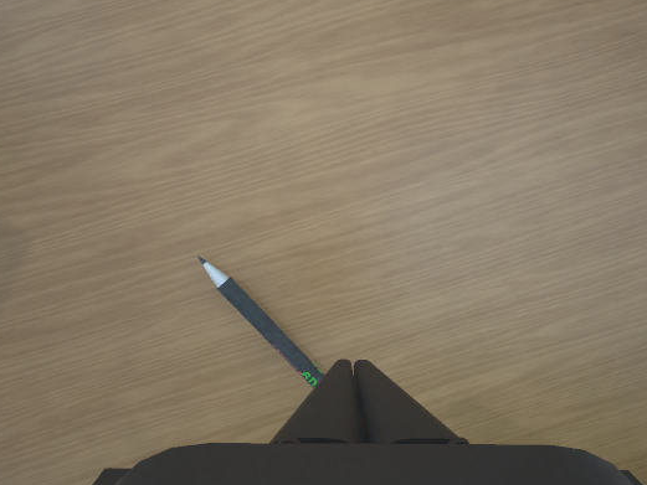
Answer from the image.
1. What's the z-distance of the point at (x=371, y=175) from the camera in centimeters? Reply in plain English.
About 15.7 cm from the camera.
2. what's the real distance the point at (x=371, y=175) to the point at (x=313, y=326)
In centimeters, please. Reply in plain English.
Just about 8.3 cm.
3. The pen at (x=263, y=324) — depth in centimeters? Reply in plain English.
15.5 cm or so.
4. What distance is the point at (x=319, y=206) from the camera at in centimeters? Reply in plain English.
15.8 cm.
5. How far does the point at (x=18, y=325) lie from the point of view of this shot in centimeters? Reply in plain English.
Its depth is about 15.6 cm.
